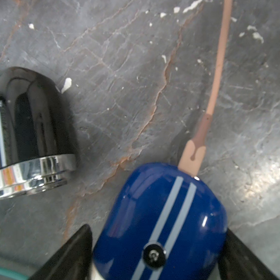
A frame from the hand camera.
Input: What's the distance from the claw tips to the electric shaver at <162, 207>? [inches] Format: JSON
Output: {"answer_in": 1.2}
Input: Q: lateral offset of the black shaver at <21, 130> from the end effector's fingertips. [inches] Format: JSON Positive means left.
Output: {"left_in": 2.8}
